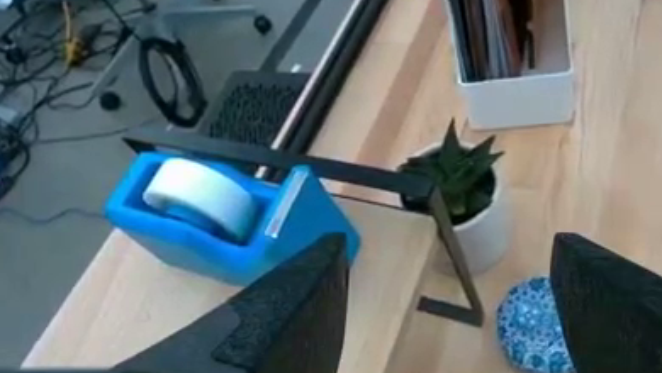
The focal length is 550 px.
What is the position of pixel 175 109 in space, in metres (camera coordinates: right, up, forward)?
(-0.504, 0.257, 1.887)

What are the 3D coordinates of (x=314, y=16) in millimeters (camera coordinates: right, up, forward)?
(-56, 641, 2065)

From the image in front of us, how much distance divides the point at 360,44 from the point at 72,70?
7.028 ft

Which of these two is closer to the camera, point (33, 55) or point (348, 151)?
point (348, 151)

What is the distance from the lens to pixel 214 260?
0.884 ft

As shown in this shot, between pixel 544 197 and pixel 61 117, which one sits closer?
pixel 544 197

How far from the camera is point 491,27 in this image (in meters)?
0.43

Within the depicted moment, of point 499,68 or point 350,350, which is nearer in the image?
point 350,350

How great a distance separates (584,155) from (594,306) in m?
0.39

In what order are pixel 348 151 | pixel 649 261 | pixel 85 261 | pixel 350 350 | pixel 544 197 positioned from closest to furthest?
pixel 350 350 < pixel 649 261 < pixel 544 197 < pixel 348 151 < pixel 85 261

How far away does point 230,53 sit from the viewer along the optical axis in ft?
6.90

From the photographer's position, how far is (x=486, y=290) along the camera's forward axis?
0.40 metres

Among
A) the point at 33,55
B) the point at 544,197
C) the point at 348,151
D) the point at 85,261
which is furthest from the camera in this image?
the point at 33,55

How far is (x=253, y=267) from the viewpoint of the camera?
25.4 centimetres

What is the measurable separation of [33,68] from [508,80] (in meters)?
2.56

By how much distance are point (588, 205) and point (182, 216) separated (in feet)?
0.98

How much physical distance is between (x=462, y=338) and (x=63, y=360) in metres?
0.24

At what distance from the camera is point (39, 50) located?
2583mm

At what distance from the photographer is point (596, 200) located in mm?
403

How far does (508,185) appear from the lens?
1.440ft

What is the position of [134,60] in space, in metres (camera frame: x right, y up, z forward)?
(-0.770, 0.506, 2.286)

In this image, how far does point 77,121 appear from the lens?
2194 millimetres
